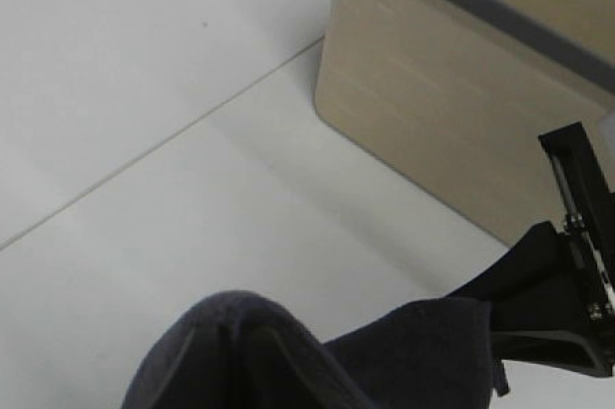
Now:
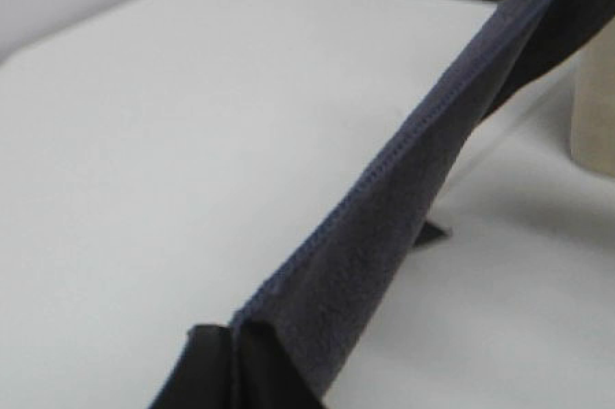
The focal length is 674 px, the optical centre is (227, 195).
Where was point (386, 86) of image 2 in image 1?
[187, 15]
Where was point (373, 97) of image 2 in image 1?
[172, 24]
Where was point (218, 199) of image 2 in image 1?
[10, 100]
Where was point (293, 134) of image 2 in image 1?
[93, 48]
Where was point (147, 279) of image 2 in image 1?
out of view
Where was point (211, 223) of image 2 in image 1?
out of view
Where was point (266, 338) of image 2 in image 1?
on the gripper
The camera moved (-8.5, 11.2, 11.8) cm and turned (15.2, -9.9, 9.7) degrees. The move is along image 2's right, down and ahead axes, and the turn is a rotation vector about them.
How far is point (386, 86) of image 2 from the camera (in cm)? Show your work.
Match in image 1: (187, 15)
Lens distortion: small
Without the rotation = (187, 15) rotated by (-15.2, 9.9, -9.7) degrees = (289, 197)
Shift in y = 197 − 86 = 111 px
Pixels from centre = 197 − 195 = 2 px
Depth = (focal length × move down − pixels from centre × move ahead) / shift = (674 × 11.2 − 2 × 11.8) / 111 = (7548.8 − 23.6) / 111 = 7525.2 / 111 = 67.8 cm
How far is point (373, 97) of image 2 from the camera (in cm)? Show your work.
Match in image 1: (172, 24)
Lens distortion: small
Without the rotation = (172, 24) rotated by (-15.2, 9.9, -9.7) degrees = (277, 208)
Shift in y = 208 − 97 = 111 px
Pixels from centre = 208 − 195 = 13 px
Depth = (focal length × move down − pixels from centre × move ahead) / shift = (674 × 11.2 − 13 × 11.8) / 111 = (7548.8 − 153.4) / 111 = 7395.4 / 111 = 66.6 cm
